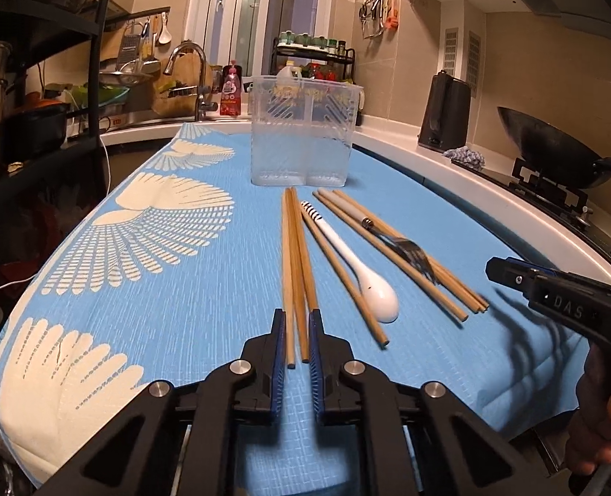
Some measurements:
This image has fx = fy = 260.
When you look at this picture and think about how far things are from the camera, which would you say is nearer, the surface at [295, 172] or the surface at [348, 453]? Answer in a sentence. Depth-wise, of the surface at [295, 172] and the surface at [348, 453], the nearer is the surface at [348, 453].
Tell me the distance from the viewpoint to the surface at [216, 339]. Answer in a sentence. The range from the camera to the surface at [216, 339] is 12.8 cm.
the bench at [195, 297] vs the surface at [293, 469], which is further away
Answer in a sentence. Between the bench at [195, 297] and the surface at [293, 469], the greater distance from the camera belongs to the bench at [195, 297].
